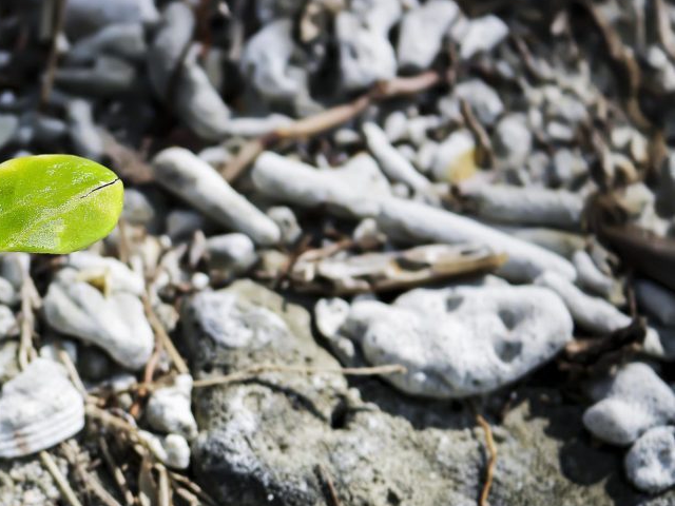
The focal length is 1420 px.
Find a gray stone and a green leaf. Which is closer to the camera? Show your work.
Gray stone: pixel (460, 337), depth ≈ 32.6 cm
Green leaf: pixel (20, 214), depth ≈ 24.7 cm
Depths: 24.7 < 32.6
Closer to the camera: green leaf
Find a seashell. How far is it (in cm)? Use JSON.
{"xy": [32, 413], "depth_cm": 30.9}
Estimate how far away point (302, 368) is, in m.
0.323
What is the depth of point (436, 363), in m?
0.321
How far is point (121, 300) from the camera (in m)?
0.331
